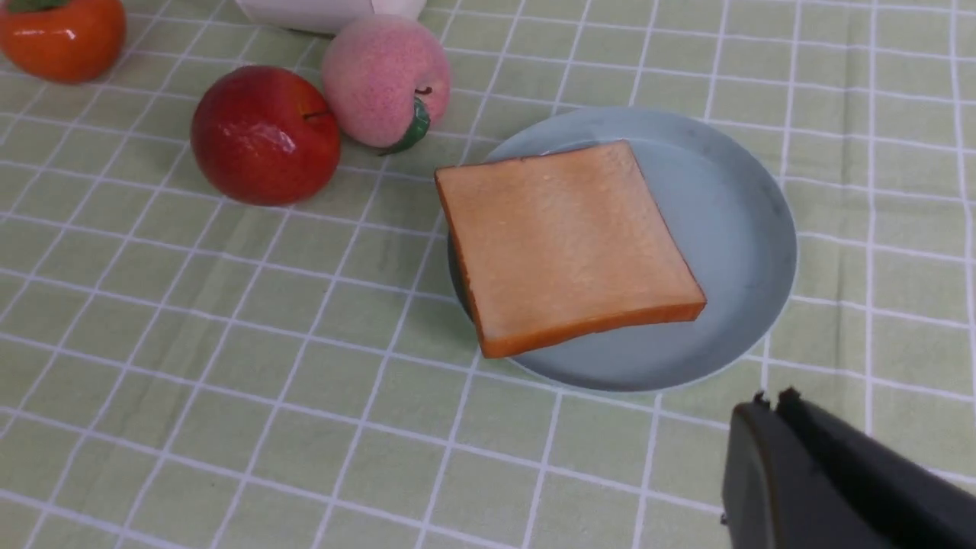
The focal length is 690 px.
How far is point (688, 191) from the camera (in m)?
0.405
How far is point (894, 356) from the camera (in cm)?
34.4
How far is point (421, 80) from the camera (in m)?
0.413
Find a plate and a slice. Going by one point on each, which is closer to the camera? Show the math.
Plate: at (717, 193), depth: about 40.1 cm
Slice: at (574, 268), depth: about 34.4 cm
Comparison: 34.4 < 40.1
Answer: slice
